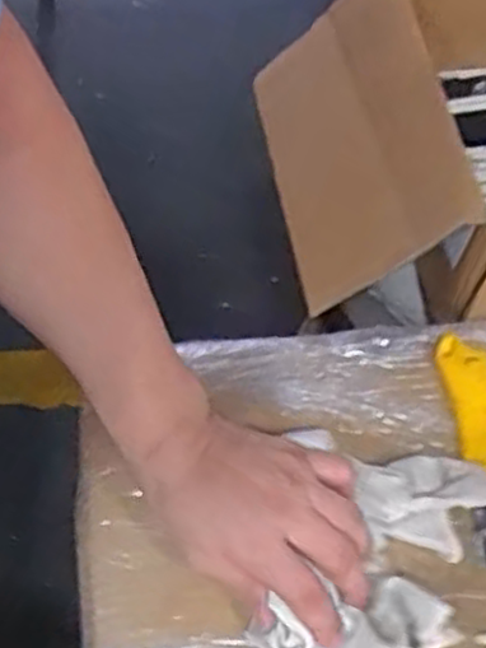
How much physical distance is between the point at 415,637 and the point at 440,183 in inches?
12.37

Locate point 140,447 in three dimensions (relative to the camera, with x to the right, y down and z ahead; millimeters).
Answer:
(-60, 72, 506)

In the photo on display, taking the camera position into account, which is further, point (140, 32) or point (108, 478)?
point (140, 32)

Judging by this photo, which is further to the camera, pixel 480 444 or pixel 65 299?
pixel 480 444

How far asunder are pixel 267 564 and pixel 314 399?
0.18 metres

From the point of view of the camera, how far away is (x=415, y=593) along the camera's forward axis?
52.2 centimetres

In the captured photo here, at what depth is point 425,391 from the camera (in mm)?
645

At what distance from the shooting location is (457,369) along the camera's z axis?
646 millimetres

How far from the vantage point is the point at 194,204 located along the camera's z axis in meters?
1.76

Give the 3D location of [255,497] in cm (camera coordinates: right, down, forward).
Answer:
(0.7, 10.1, 50.3)

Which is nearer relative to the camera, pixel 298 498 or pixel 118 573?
pixel 298 498

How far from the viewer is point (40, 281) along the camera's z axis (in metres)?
0.47

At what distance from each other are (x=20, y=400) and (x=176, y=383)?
3.352 feet

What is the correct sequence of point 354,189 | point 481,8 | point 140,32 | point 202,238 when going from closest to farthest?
point 354,189
point 481,8
point 202,238
point 140,32

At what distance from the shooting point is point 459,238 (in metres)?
0.67

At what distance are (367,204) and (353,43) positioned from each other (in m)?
0.17

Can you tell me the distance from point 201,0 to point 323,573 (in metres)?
1.92

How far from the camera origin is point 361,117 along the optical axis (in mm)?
743

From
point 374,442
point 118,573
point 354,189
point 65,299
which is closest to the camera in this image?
point 65,299

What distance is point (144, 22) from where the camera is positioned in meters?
2.21

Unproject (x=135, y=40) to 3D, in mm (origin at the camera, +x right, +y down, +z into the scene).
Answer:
(-257, -667, 2157)

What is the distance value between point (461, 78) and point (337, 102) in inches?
6.99

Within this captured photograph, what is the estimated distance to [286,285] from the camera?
169.8 cm
